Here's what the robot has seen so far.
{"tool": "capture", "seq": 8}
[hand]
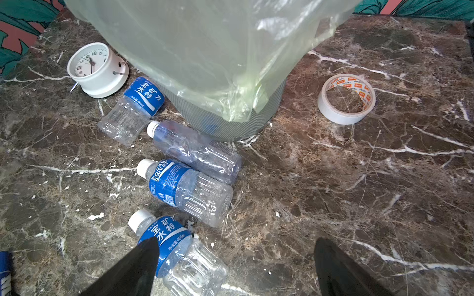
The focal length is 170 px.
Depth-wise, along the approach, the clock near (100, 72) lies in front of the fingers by 13 in.
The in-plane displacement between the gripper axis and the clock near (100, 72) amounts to 11 in left and 3 in up.
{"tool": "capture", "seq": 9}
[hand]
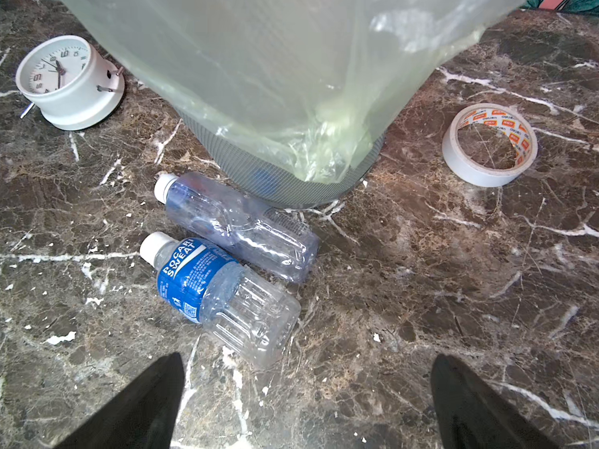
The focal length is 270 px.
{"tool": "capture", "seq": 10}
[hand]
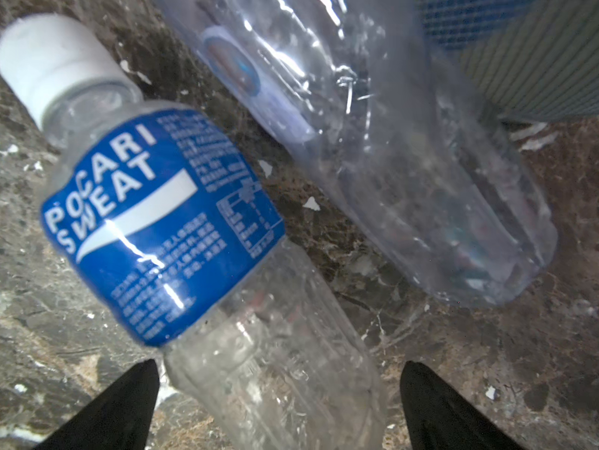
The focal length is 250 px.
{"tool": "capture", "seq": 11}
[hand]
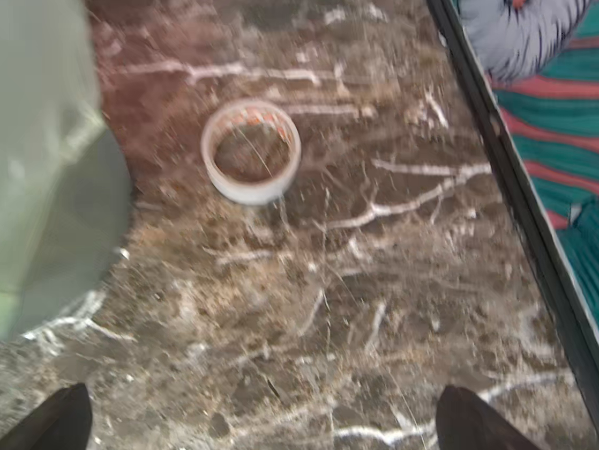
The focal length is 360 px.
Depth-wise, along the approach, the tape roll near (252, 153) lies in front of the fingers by 11 in.
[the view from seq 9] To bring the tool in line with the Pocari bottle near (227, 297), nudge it left.
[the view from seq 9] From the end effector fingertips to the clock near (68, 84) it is 17 in.
